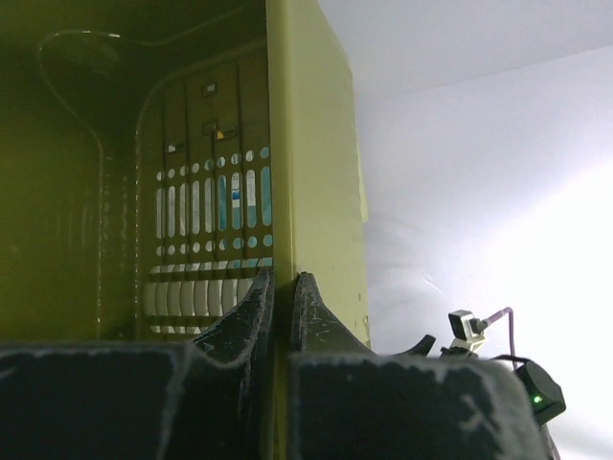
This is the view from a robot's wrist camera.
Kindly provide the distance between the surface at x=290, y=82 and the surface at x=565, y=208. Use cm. 85.1 centimeters.
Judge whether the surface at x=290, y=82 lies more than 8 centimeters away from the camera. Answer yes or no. Yes.
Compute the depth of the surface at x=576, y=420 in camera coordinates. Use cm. 82.1 centimeters.
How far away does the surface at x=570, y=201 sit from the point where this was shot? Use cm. 78.7 centimeters.
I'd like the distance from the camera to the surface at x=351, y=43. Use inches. 24.3 inches.
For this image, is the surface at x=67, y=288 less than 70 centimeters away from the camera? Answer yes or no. Yes.
